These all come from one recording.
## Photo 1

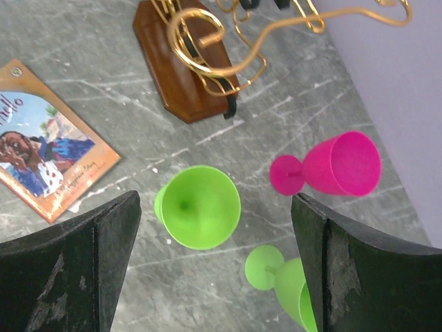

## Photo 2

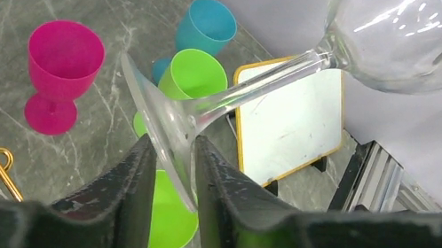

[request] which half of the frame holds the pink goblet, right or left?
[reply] left
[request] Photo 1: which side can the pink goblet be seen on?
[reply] right
